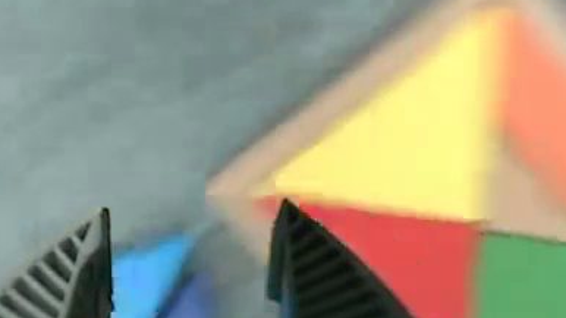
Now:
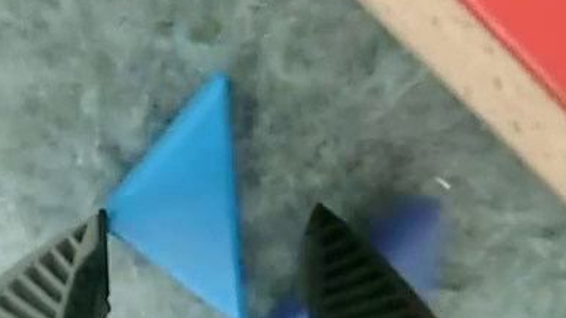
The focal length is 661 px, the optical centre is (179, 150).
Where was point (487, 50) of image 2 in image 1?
hidden
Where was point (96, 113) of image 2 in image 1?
hidden
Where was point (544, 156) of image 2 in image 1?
out of view
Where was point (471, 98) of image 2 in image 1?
hidden
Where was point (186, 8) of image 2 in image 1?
[163, 223]
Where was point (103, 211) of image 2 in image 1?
on the gripper
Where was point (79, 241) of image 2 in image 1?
on the gripper
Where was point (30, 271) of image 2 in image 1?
on the gripper
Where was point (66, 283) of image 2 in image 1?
on the gripper
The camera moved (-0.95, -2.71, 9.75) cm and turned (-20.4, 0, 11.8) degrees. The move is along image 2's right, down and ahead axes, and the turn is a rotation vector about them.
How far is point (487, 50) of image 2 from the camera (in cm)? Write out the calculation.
In image 1: hidden, so can't triangulate
Estimated depth ~ 10.4 cm
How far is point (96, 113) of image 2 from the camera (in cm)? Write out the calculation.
In image 1: hidden, so can't triangulate
Estimated depth ~ 11.9 cm
